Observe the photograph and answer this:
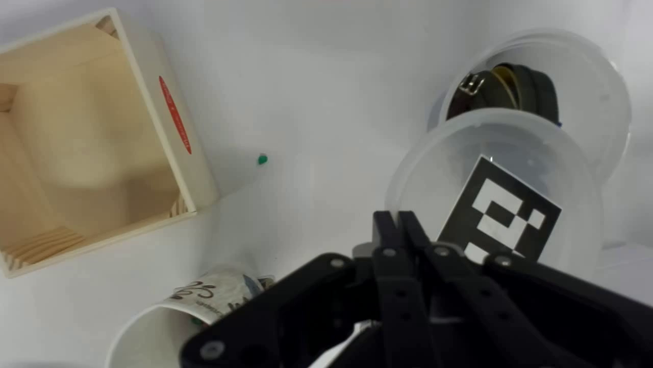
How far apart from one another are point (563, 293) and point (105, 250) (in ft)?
1.06

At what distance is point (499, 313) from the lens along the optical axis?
9.0 cm

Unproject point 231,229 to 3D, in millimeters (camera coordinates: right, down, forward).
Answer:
(-80, 36, 310)

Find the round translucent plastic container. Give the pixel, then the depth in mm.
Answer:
[592,96], 261 mm

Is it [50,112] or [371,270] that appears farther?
[50,112]

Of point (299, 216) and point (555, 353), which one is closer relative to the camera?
point (555, 353)

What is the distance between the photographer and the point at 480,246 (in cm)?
18.6

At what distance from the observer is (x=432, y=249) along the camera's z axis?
0.13 meters

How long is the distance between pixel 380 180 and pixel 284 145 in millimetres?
83

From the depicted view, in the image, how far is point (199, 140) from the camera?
296mm

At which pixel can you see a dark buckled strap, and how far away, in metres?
(527, 96), 0.229 metres

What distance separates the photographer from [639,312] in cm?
9.6

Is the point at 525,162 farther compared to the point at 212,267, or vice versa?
the point at 212,267

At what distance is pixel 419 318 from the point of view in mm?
88

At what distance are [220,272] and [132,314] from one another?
10.1 centimetres

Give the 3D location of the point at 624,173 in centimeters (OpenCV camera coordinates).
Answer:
(24.6, -1.1, 31.2)

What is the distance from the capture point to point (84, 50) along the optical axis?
25.9cm

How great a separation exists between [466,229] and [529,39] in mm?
154

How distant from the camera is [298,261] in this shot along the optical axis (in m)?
0.32
